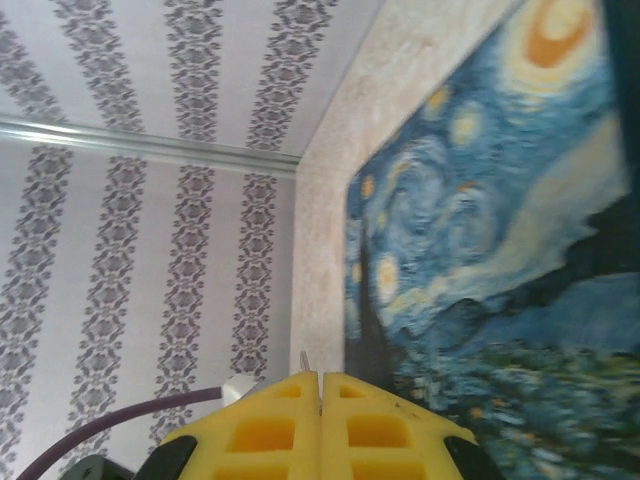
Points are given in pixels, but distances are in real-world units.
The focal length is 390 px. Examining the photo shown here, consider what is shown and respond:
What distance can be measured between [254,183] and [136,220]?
9.84 inches

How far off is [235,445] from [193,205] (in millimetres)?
793

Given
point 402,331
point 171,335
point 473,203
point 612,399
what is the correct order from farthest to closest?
1. point 171,335
2. point 402,331
3. point 473,203
4. point 612,399

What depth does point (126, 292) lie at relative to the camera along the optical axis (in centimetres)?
74.0

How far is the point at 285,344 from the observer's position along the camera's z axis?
0.795m

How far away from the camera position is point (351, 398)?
0.254 feet

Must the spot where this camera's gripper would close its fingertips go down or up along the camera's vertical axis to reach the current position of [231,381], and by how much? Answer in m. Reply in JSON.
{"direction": "down", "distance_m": 0.043}

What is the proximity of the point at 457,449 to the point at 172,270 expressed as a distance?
2.548ft

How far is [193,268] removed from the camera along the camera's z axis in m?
0.783

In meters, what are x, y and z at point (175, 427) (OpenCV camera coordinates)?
(-0.264, 0.333, 0.710)

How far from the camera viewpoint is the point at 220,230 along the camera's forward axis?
0.814 m

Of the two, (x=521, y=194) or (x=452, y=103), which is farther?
(x=452, y=103)

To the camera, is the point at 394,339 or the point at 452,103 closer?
the point at 452,103

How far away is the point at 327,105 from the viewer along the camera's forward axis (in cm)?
66.3

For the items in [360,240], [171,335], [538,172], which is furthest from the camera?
[171,335]

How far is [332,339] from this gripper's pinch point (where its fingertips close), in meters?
0.410

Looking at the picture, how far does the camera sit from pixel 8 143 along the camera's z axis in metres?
0.737

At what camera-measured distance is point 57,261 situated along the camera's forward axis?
718 millimetres

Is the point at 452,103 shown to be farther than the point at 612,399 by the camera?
Yes

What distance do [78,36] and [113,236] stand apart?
1.163ft

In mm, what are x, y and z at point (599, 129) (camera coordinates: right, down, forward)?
(59, -24, 83)

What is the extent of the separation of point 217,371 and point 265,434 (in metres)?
0.734

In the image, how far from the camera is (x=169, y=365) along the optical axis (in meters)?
0.731

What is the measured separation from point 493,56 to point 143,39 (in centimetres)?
56.2

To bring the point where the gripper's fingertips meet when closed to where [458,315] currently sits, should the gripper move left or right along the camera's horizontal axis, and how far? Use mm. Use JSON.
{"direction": "right", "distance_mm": 44}

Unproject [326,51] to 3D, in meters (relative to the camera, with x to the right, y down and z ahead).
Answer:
(0.009, -0.271, 0.551)

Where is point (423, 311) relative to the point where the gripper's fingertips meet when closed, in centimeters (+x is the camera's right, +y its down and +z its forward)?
(3.8, -1.0, 5.3)
